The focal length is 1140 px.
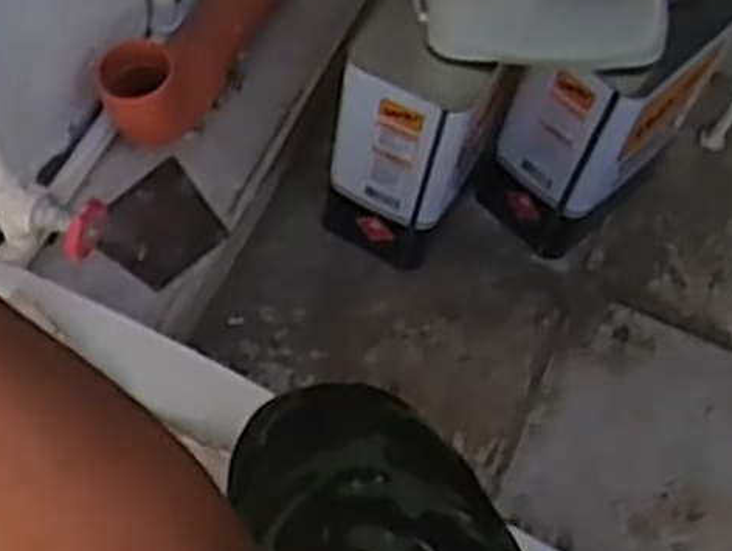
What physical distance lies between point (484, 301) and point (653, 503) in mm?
232

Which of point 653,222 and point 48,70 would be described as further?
point 653,222

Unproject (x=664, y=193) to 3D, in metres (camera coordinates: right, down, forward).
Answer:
(0.288, -0.080, 1.118)

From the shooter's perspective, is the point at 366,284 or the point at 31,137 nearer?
the point at 31,137

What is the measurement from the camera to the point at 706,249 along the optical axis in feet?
3.607

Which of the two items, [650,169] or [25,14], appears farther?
[650,169]

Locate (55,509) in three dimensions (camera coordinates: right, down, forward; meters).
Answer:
(-0.108, 0.081, 0.391)

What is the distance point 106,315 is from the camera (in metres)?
0.849

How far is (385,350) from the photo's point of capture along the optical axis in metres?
1.002

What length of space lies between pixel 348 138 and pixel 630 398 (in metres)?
0.341

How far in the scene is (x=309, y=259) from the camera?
1034 millimetres

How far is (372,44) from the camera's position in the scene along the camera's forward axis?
90.4 centimetres

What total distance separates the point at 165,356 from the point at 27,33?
0.835ft

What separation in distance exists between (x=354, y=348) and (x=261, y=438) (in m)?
0.338

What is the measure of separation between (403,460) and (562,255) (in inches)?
18.05

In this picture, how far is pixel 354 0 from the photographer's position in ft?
3.626

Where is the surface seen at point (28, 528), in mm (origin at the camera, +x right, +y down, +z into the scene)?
(-118, 89, 394)

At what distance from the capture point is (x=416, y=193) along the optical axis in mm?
944

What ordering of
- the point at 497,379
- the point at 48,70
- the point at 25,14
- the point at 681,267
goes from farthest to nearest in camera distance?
the point at 681,267, the point at 497,379, the point at 48,70, the point at 25,14

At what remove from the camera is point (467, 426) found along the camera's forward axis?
3.202 feet

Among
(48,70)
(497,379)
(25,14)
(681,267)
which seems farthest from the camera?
(681,267)

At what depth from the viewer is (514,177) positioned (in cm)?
102.5

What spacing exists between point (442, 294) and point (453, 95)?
22.9 centimetres
